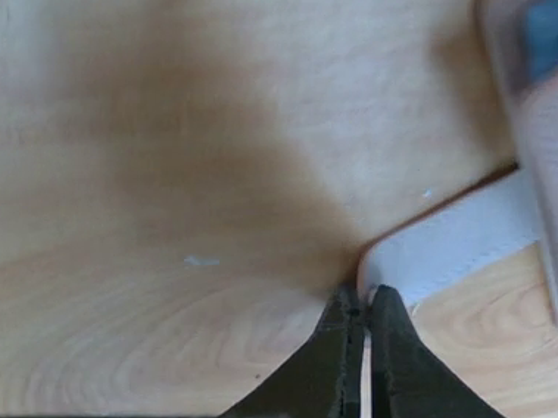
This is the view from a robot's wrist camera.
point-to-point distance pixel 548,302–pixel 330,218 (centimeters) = 7
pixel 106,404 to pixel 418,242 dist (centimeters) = 8
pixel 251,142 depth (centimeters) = 13
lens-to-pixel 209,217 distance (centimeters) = 14
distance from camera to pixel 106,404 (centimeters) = 15
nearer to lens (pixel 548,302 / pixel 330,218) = pixel 330,218
